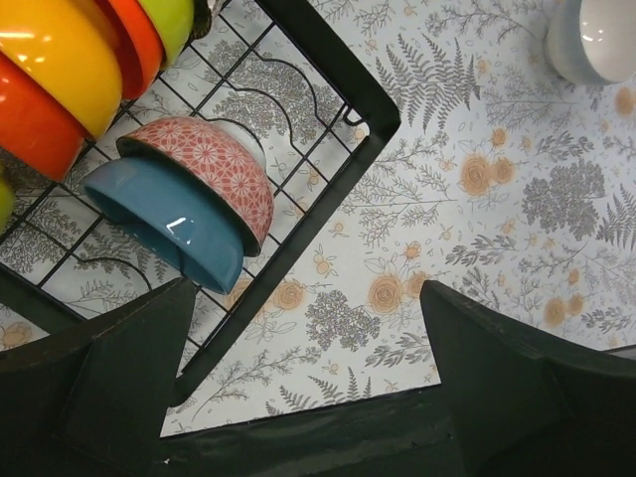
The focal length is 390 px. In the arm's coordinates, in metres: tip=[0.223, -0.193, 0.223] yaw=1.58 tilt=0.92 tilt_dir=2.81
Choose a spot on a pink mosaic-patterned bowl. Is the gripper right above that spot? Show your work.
Pink mosaic-patterned bowl: pixel (213, 164)
Going straight down, the gripper lands at: (239, 264)
Error right in the picture ~ -0.021 m
Error up in the picture ~ 0.059 m
Picture right, in the arm's axes = (cos(yaw), sin(yaw)) = (cos(1.58), sin(1.58)) = (-0.009, 1.000)
Picture up, in the arm's axes = (-sin(yaw), cos(yaw)) = (-1.000, -0.009)
Move = error right * picture right + error up * picture up = -0.021 * (-0.009, 1.000) + 0.059 * (-1.000, -0.009) = (-0.059, -0.022) m
Target = tip + move = (0.223, -0.193) + (-0.059, -0.022) = (0.164, -0.215) m
Distance to move = sqrt((-0.059)**2 + (-0.022)**2) = 0.063 m
Lined up (within 0.02 m)? 0.063 >= 0.02, so no
